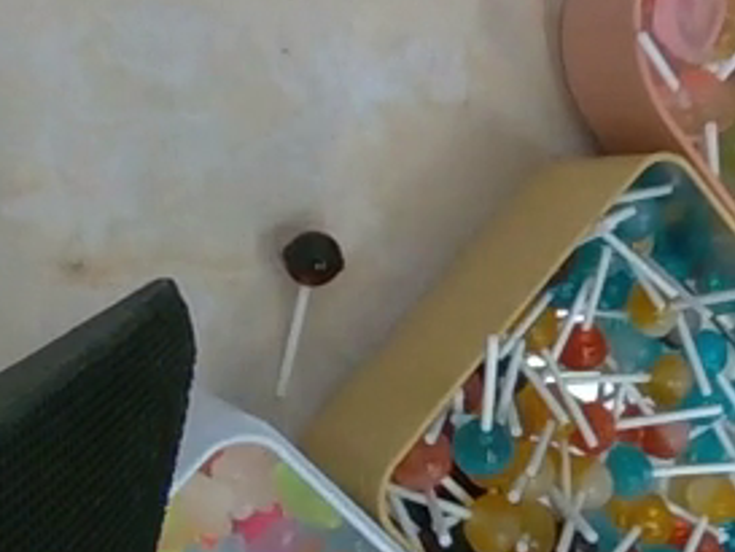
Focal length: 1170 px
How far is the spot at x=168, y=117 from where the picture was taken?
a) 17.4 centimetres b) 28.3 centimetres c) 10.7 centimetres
b

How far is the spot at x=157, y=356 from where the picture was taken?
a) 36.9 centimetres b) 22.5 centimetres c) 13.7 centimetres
c

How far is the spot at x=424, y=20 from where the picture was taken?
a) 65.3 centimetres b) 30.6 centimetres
b

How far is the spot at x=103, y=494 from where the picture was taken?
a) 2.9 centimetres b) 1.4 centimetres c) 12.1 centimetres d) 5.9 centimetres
c

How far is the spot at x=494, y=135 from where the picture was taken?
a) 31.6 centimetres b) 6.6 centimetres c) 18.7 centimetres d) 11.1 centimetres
a

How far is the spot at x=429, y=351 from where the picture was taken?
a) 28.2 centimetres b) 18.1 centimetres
a

